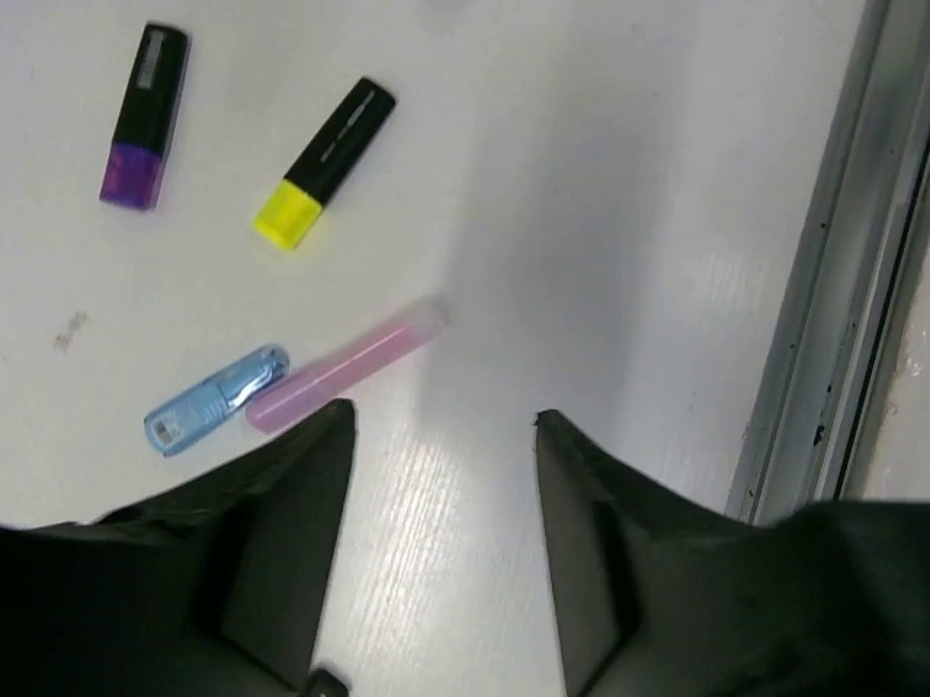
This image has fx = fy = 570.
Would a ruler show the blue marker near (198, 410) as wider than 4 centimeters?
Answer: No
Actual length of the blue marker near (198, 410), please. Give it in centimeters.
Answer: 8.8 centimeters.
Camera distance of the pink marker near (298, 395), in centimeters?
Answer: That's 30.5 centimeters.
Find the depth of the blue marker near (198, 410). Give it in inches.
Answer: Roughly 12.2 inches.
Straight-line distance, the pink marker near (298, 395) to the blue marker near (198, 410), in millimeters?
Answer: My estimate is 57 millimeters.
